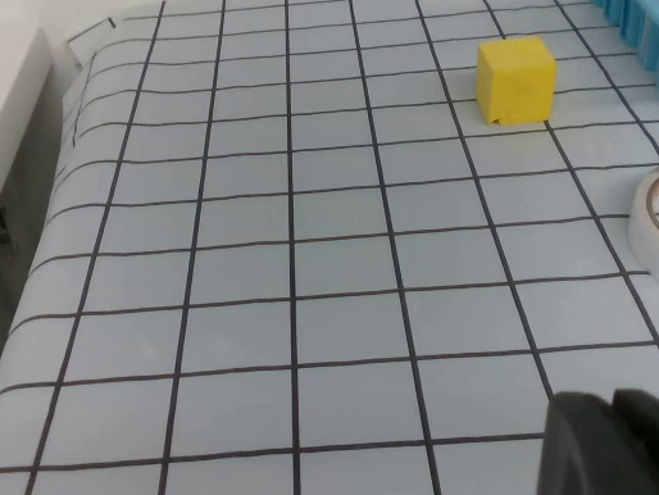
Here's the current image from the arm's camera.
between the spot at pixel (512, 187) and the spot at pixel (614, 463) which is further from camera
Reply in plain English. I think the spot at pixel (512, 187).
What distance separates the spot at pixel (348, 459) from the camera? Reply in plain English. Roughly 28.8 cm.
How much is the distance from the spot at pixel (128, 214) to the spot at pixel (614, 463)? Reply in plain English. Best guess: 35.2 cm.
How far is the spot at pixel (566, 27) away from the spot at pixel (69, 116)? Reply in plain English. Roughly 35.1 cm in a straight line.
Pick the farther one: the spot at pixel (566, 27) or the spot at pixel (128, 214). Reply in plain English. Farther: the spot at pixel (566, 27)
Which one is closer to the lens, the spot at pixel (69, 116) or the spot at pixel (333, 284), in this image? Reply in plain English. The spot at pixel (333, 284).
